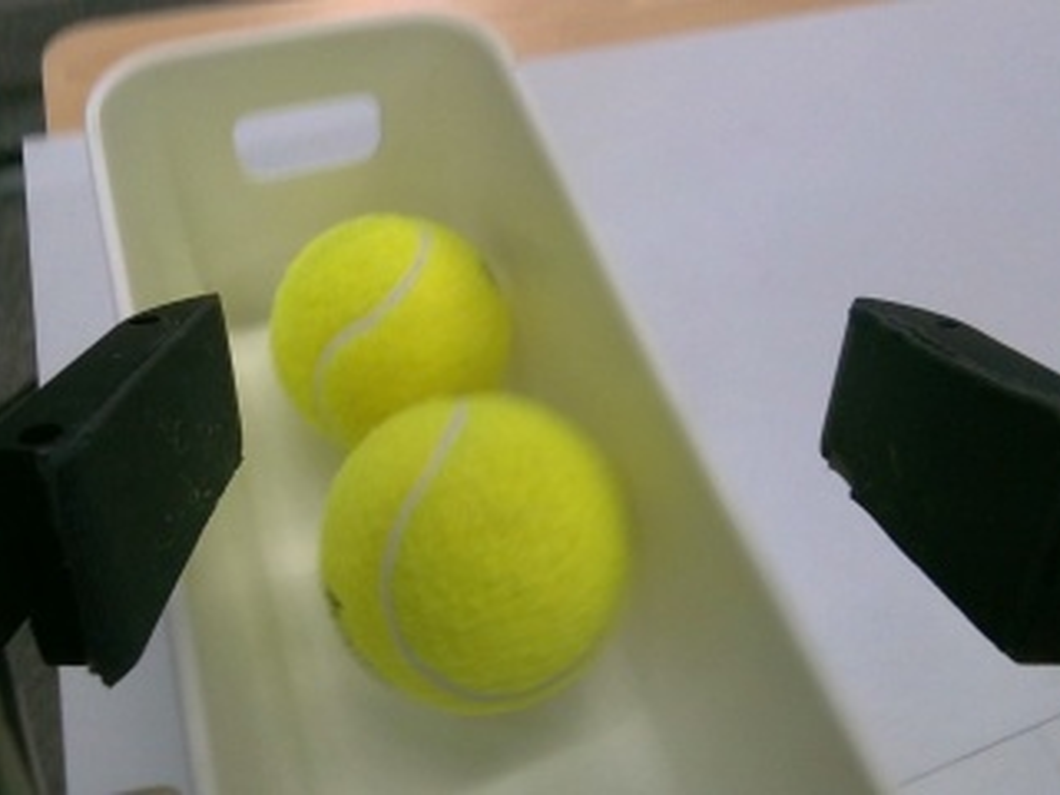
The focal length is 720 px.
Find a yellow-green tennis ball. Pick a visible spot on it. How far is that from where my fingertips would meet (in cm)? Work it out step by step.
Where the fingertips would meet: at (518, 366), depth ≈ 10.8 cm
Yellow-green tennis ball: at (475, 534), depth ≈ 14.0 cm
Forward = object depth - fingertip depth = 14.0 - 10.8 = 3.2 cm
Right of the fingertips ≈ -0.7 cm
Down from the fingertips ≈ 3.1 cm
Straight-line distance = √(forward² + right² + down²) = √(3.2² + (-0.7)² + 3.1²) = 4.5 cm
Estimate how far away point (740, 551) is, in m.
0.126
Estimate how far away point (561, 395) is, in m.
0.181
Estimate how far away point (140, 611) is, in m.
0.075
